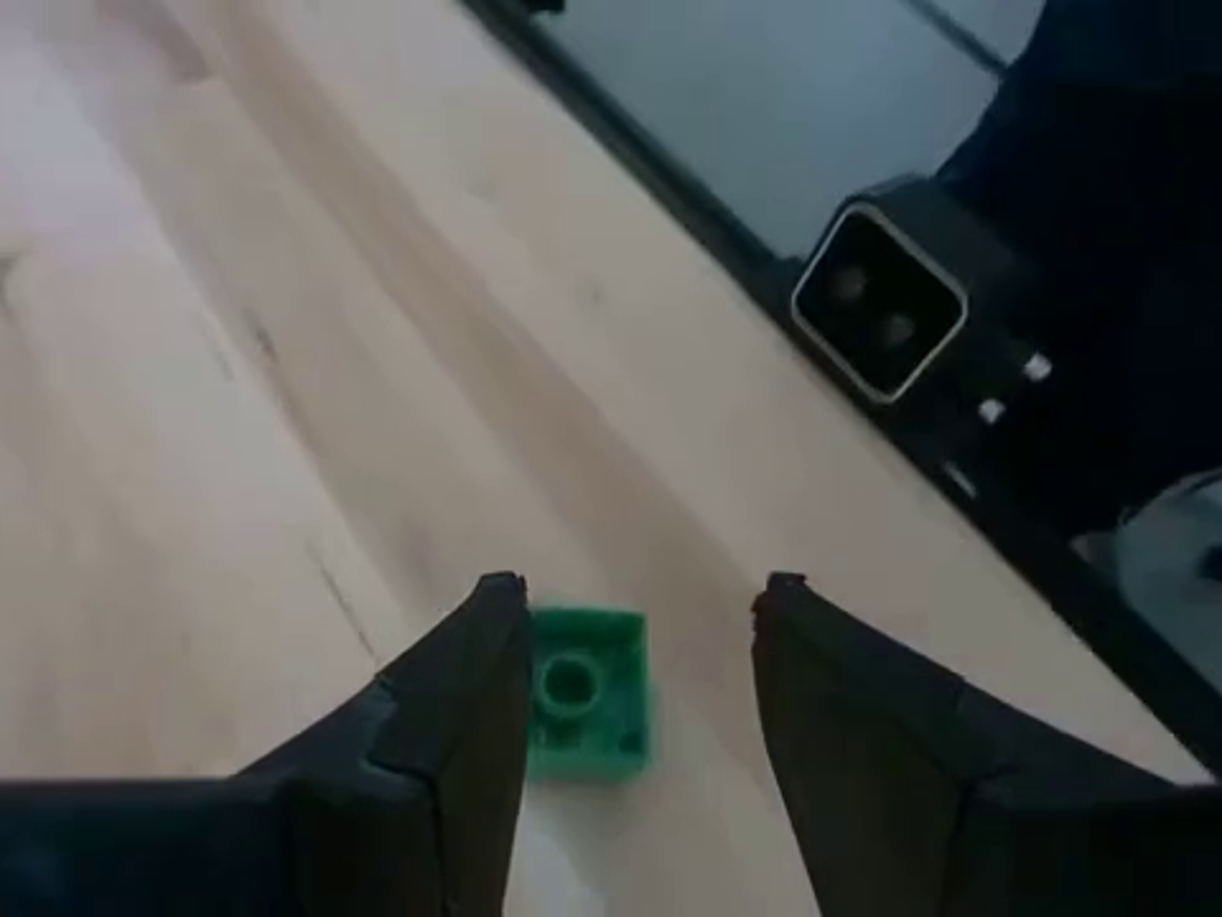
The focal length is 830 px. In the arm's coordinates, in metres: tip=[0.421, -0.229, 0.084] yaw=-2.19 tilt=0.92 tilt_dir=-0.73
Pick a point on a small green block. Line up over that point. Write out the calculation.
Small green block: pixel (584, 689)
Going straight down, the gripper lands at: (575, 739)
Offset right in the picture ≈ 0.002 m
Offset up in the picture ≈ 0.010 m
Picture right, in the arm's axes = (cos(yaw), sin(yaw)) = (cos(-2.19), sin(-2.19)) = (-0.580, -0.814)
Picture up, in the arm's axes = (-sin(yaw), cos(yaw)) = (0.814, -0.580)
Move = offset right × picture right + offset up × picture up = 0.002 × (-0.580, -0.814) + 0.010 × (0.814, -0.580) = (0.007, -0.007) m
New position = tip + move = (0.421, -0.229) + (0.007, -0.007) = (0.428, -0.236) m
Length of the move = √(0.007² + (-0.007)²) = 0.010 m
Lined up before the move (within 0.02 m)? 0.010 < 0.02, so yes
